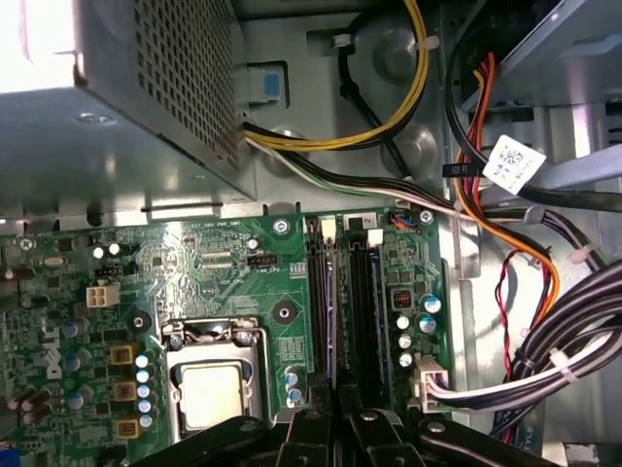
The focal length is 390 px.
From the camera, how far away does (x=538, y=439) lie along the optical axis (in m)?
0.133

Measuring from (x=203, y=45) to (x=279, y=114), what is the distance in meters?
0.085

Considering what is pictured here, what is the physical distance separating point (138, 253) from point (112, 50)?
0.486 ft

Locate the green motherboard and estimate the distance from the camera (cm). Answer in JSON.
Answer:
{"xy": [224, 253], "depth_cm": 19.5}

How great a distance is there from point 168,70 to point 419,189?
0.131 m

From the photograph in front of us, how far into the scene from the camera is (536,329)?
0.139m

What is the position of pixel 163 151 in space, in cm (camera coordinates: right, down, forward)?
(-3.5, -2.1, 9.3)

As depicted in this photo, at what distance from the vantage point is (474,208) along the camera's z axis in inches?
6.66

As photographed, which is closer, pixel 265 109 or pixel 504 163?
pixel 504 163

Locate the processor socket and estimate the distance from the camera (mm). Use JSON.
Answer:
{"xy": [209, 384], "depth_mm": 188}

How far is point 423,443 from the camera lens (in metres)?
0.098

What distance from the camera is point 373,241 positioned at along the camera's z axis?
0.176 meters

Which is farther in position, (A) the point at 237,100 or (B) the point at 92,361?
(B) the point at 92,361

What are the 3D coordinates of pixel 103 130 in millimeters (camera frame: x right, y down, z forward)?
(-40, -21, 74)

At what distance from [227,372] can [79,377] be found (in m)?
0.079

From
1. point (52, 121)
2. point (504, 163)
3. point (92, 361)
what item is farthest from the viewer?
point (92, 361)

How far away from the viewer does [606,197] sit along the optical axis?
0.117m

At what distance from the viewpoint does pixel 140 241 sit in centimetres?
19.6

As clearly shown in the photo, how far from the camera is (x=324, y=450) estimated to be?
87 mm
